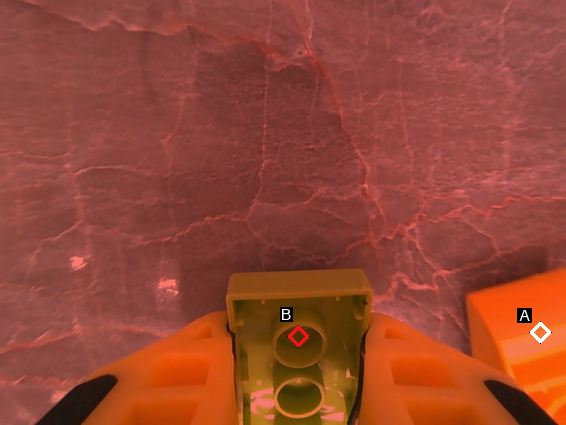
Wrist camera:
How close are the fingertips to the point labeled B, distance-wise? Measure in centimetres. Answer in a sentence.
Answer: Measured from the fingertips, the point labeled B is 1.1 centimetres away.
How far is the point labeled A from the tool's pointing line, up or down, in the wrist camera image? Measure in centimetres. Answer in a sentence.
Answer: The up/down move of the end effector in its own frame that lines it up with the point labeled A is 0.4 centimetres up.
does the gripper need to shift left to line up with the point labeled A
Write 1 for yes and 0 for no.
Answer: 0
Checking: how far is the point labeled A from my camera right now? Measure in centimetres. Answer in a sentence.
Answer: The range from the camera to the point labeled A is 8.9 centimetres.
